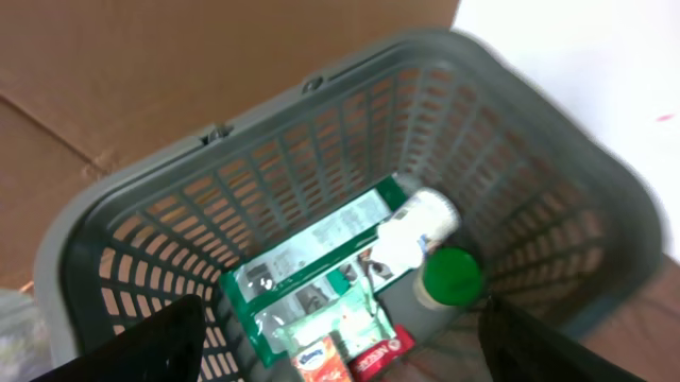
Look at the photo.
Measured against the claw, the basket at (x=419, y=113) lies right.
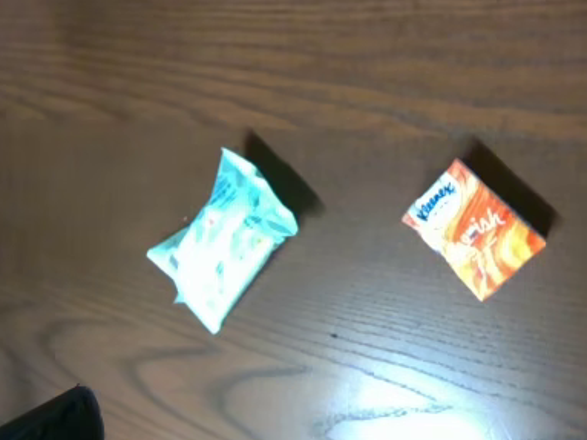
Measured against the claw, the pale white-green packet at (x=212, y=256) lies left.
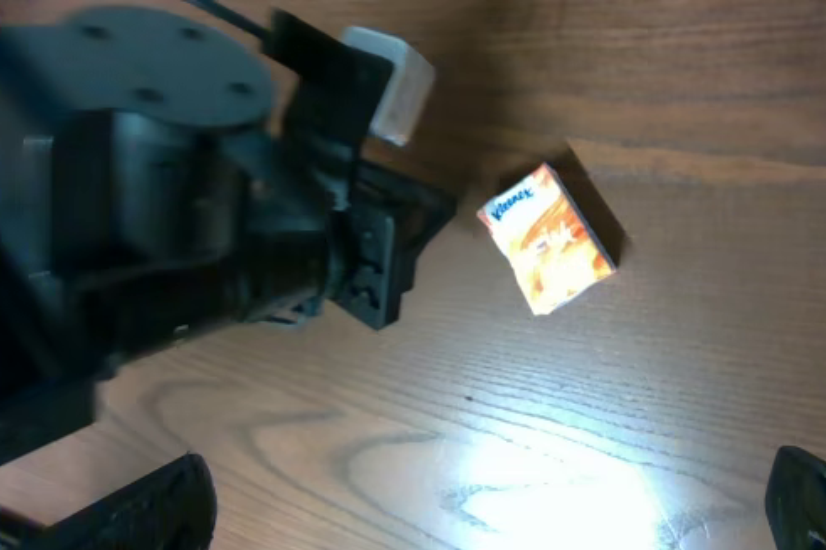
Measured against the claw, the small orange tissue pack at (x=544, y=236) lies right.
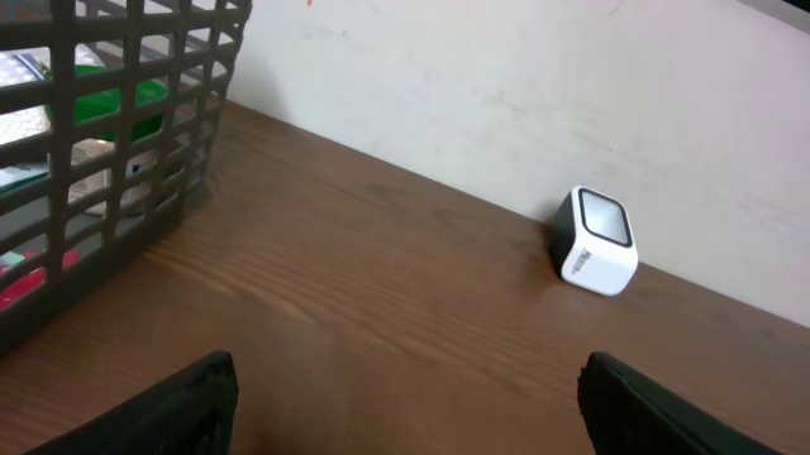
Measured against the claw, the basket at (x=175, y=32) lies left.
